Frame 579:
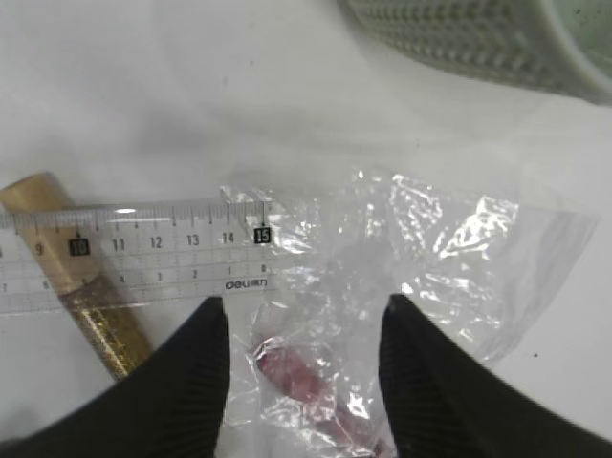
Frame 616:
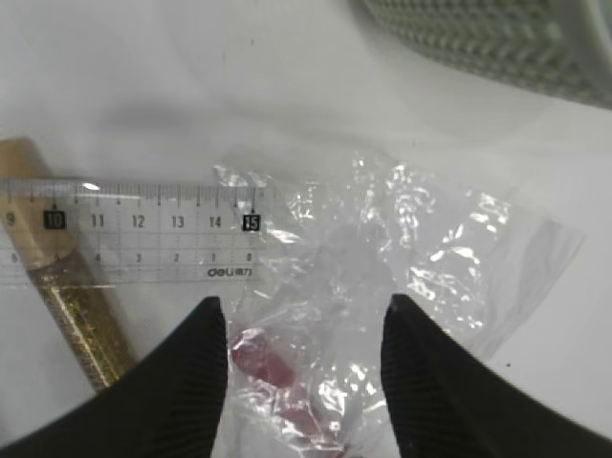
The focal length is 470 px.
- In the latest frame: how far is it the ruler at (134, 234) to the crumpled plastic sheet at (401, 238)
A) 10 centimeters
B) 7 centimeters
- A)
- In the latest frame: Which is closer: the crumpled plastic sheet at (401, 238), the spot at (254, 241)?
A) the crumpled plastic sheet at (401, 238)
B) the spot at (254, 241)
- B)
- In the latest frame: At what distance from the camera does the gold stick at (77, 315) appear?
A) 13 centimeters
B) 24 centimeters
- A)
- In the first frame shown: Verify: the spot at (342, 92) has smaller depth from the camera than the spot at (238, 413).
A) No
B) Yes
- B)
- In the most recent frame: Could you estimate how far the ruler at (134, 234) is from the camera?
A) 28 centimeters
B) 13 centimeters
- B)
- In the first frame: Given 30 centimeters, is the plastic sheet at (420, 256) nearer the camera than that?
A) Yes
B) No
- A)
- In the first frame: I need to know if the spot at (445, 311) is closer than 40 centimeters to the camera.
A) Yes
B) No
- A)
